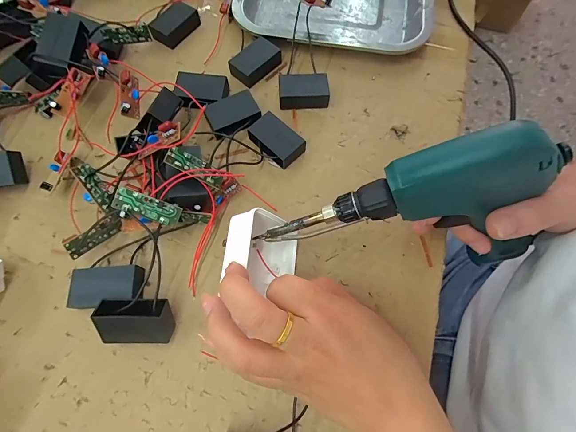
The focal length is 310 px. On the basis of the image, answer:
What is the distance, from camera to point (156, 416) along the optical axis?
217 mm

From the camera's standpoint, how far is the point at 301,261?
0.835 feet

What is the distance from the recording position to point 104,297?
0.227m

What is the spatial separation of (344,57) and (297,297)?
0.271m

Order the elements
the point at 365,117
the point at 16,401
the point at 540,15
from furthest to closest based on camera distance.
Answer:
the point at 540,15 → the point at 365,117 → the point at 16,401

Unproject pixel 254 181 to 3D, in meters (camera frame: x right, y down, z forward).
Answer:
(-0.030, -0.031, 0.280)

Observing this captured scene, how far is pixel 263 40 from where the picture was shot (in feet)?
1.054

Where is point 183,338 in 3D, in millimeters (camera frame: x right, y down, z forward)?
(-79, 92, 236)

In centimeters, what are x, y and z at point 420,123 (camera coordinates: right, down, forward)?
(12.9, -9.0, 30.5)

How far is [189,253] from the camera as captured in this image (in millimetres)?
260

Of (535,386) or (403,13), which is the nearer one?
(535,386)

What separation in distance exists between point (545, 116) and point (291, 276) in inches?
65.07

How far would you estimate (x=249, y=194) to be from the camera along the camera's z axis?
0.275 meters

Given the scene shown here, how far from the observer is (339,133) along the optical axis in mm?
301

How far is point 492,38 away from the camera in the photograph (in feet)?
5.011

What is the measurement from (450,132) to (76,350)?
368 millimetres

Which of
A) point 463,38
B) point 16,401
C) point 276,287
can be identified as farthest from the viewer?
point 463,38

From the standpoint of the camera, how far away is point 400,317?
239mm

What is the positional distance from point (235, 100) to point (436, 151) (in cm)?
19.1

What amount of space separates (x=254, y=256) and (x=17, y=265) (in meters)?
0.193

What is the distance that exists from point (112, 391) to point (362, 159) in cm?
27.2

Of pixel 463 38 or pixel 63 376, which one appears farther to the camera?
pixel 463 38

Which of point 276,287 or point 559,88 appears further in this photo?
point 559,88
